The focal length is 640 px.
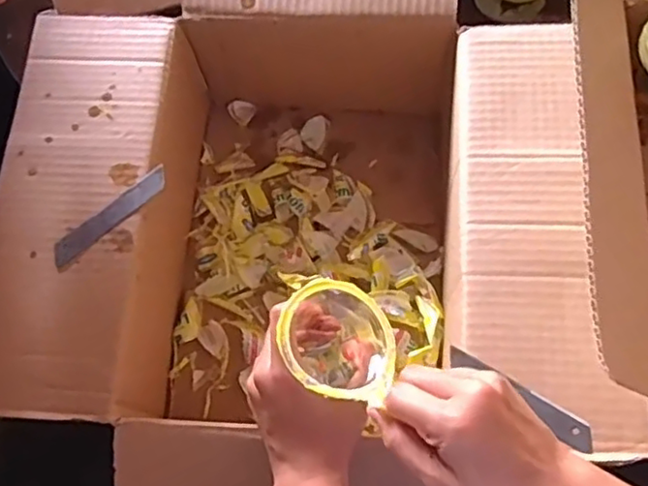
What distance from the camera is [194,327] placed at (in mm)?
567

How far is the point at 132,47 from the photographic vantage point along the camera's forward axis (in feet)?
1.74

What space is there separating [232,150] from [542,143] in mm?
294

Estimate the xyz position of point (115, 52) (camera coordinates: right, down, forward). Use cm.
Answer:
(-17.3, -15.8, 52.9)

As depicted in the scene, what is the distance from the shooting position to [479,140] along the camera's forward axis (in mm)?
488

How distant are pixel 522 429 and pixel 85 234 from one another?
1.087ft

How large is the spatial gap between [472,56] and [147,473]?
1.300ft

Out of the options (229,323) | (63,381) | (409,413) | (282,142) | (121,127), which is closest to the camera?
(409,413)

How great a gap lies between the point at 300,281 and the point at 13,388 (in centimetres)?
21.3

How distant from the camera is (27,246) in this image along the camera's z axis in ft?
1.55

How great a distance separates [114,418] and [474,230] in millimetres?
285

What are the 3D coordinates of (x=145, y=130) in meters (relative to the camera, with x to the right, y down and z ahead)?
(-0.140, -0.089, 0.502)

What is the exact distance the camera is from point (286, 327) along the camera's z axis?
0.38m

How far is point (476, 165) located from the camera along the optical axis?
480 mm

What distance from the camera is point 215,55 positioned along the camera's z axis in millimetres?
578

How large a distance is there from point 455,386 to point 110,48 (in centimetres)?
39.4

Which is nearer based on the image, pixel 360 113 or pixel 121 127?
pixel 121 127

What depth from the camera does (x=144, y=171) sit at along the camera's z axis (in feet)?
1.62

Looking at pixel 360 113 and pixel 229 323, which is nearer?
pixel 229 323

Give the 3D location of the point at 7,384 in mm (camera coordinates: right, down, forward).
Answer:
(-217, 97, 436)

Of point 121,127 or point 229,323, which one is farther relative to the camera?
point 229,323

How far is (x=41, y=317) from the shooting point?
452 mm

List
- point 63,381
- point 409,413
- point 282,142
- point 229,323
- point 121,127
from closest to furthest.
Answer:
point 409,413
point 63,381
point 121,127
point 229,323
point 282,142
